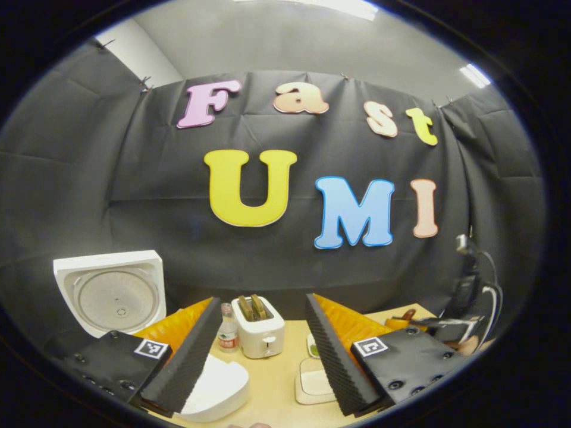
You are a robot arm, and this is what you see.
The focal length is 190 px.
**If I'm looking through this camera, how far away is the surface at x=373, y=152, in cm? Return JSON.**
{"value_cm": 78.7}

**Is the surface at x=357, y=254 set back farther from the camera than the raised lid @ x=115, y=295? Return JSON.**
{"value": true}

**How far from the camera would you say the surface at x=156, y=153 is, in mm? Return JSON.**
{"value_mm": 690}

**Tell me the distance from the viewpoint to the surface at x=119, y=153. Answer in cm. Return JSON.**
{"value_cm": 63.9}

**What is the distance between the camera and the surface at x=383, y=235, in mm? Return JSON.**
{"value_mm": 782}

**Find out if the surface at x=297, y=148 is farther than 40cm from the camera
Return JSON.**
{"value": true}

